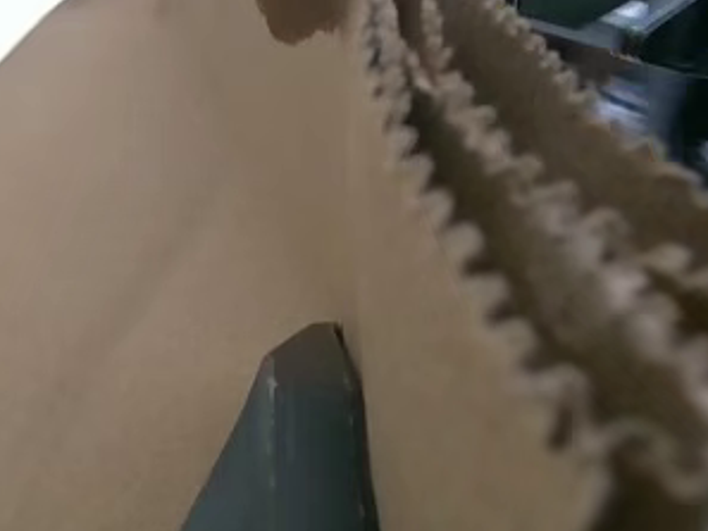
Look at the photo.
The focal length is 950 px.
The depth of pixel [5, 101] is 20.0cm.
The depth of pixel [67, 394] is 11.9cm.
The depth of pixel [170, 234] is 12.1cm.
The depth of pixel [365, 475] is 6.7cm.
